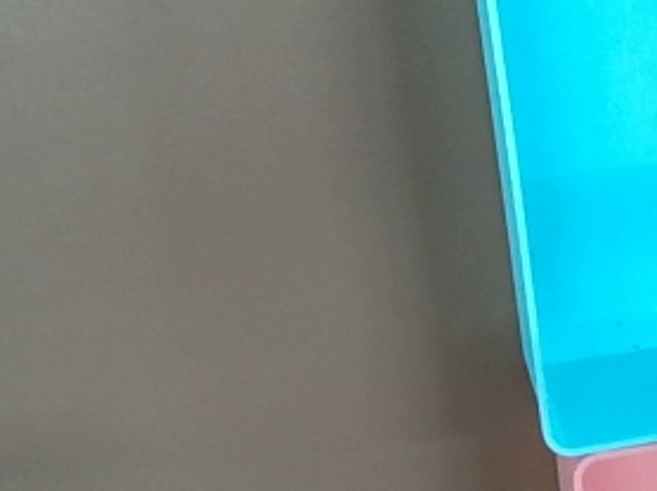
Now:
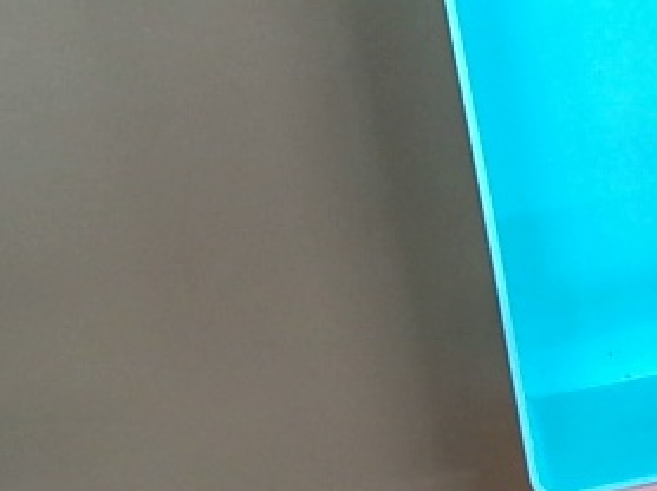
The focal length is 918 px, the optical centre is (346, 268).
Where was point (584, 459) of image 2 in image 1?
[596, 417]
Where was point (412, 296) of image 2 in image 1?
[427, 258]
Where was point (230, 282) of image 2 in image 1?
[248, 237]
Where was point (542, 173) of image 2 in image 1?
[559, 140]
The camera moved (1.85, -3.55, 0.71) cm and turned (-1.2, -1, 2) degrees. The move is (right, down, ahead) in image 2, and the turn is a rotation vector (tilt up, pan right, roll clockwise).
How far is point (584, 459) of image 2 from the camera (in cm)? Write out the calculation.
Match in image 1: (596, 417)
Lens distortion: small
Corrected for the turn = (596, 417) rotated by (1.2, 1, -2) degrees = (617, 389)
Shift in y = 389 - 459 = -70 px
Pixels from centre = 389 - 268 = 121 px
Depth = (focal length × move down - pixels from centre × move ahead) / shift = (918 × (-3.55) - 121 × 0.71) / (-70) = (-3258.9 - 85.91) / (-70) = -3344.81 / (-70) = 47.8 cm
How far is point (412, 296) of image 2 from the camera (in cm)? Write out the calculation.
Match in image 1: (427, 258)
Lens distortion: small
Corrected for the turn = (427, 258) rotated by (1.2, 1, -2) degrees = (442, 236)
Shift in y = 236 - 296 = -60 px
Pixels from centre = 236 - 268 = -32 px
Depth = (focal length × move down - pixels from centre × move ahead) / shift = (918 × (-3.55) - (-32) × 0.71) / (-60) = (-3258.9 - (-22.72)) / (-60) = -3236.18 / (-60) = 53.9 cm
